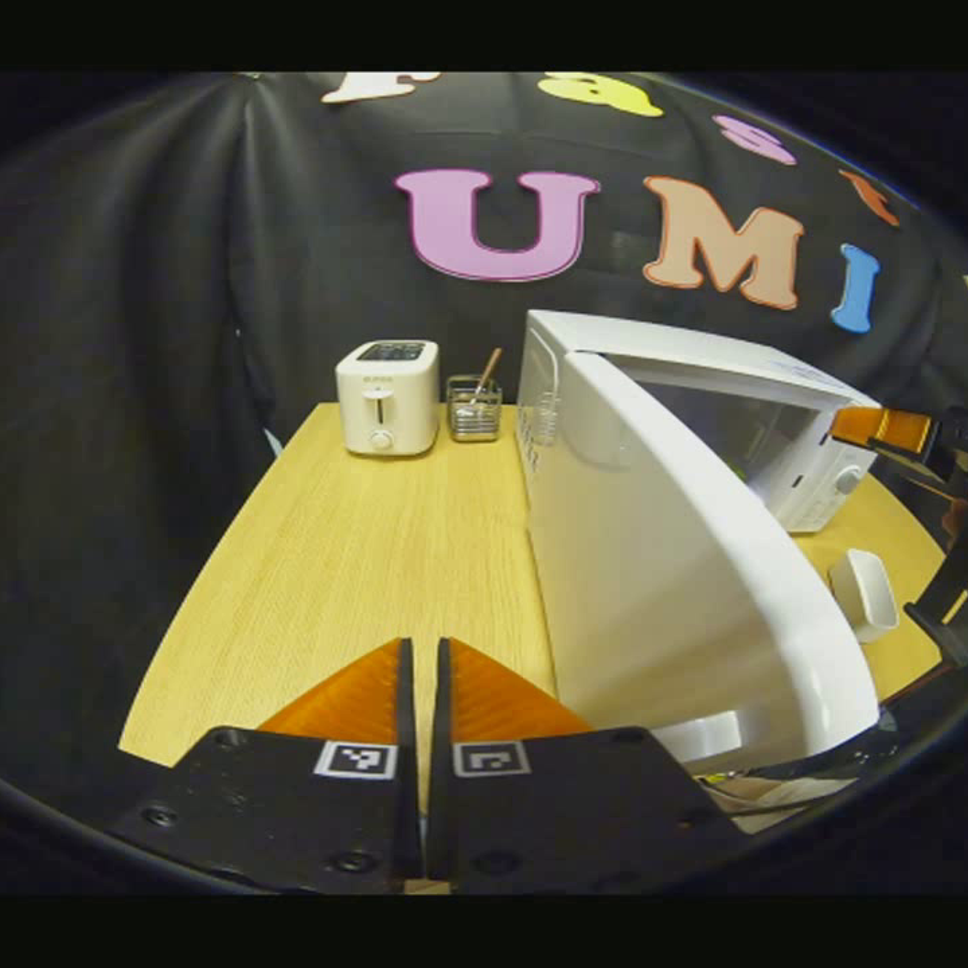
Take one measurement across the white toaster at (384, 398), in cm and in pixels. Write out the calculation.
Real span ≈ 13.4 cm
Endpoints: (337, 400), (439, 396)
Apparent span = sqrt((439 - 337)^2 + (400 - 396)^2) = 102 px
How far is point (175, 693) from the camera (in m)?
0.284
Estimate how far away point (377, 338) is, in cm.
70.0
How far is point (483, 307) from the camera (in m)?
0.656
